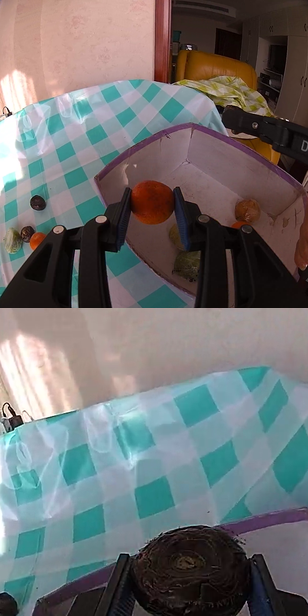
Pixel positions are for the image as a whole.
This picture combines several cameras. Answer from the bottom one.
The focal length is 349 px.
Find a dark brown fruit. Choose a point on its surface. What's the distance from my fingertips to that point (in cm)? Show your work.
Where the fingertips would meet: pixel (194, 575), depth ≈ 12.9 cm
Dark brown fruit: pixel (189, 576), depth ≈ 10.4 cm
Ahead = object depth - fingertip depth = 10.4 - 12.9 = -2.5 cm
Right of the fingertips ≈ -0.2 cm
Down from the fingertips ≈ -0.6 cm
Distance = √(ahead² + right² + down²) = √((-2.5)² + (-0.2)² + (-0.6)²) = 2.6 cm
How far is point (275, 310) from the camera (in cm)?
63.8
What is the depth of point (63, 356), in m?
1.023
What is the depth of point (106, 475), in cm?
56.3
